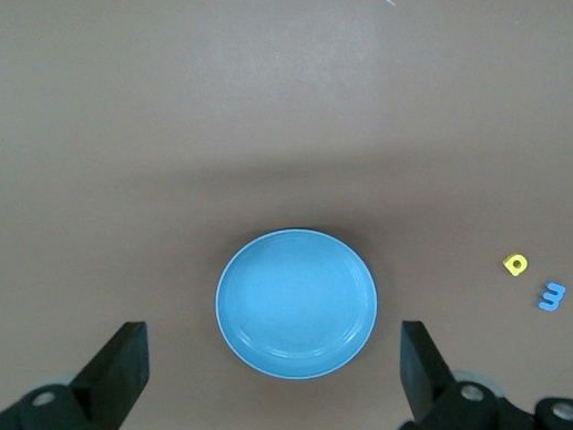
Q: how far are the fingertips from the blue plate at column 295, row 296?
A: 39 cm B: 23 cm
A
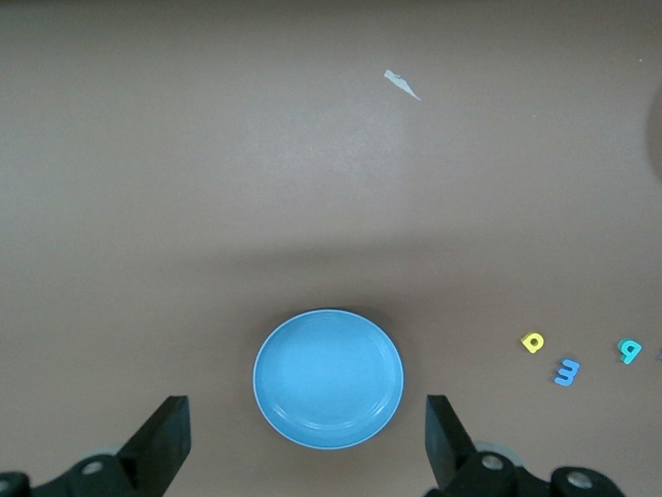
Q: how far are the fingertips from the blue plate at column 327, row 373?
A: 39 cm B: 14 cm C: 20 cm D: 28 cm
A
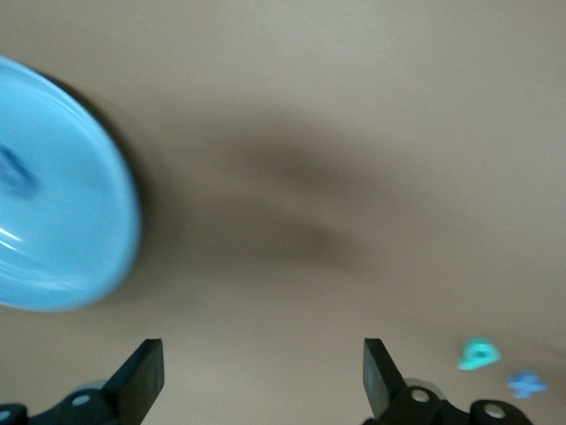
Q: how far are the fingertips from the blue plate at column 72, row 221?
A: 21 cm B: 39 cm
A
